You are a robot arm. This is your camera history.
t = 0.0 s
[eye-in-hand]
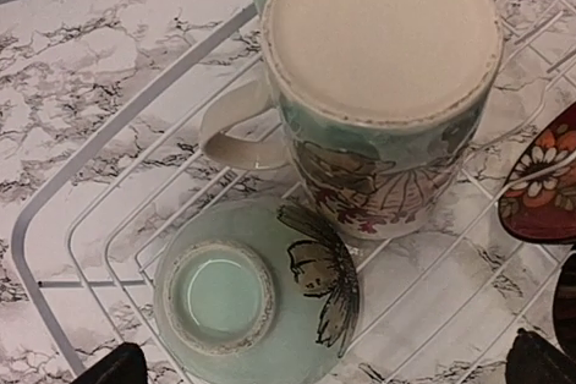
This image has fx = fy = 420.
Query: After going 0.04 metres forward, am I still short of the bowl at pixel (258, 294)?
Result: Yes.
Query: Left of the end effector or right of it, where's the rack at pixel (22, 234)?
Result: Left.
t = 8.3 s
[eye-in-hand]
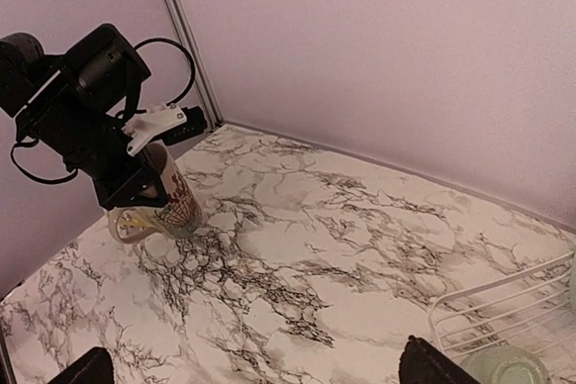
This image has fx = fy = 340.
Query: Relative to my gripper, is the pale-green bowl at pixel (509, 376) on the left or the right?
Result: Right.
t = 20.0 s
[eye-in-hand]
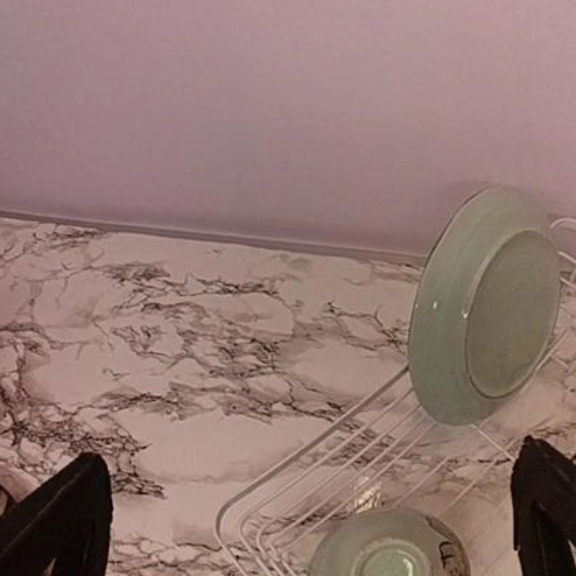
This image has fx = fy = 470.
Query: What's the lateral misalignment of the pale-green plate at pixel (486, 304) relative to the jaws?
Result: Right by 0.129 metres.
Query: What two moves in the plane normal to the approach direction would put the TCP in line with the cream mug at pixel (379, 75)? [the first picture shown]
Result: Right by 0.016 metres, then up by 0.058 metres.
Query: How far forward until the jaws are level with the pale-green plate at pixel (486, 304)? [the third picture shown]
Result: Around 0.201 metres.
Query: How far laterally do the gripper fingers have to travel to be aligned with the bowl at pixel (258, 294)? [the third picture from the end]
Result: Left by 0.027 metres.
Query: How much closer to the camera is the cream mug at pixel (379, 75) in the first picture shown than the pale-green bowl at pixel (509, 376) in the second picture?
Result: 0.086 metres.
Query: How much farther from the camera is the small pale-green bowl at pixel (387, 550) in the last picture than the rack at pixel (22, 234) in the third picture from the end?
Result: 0.079 metres.
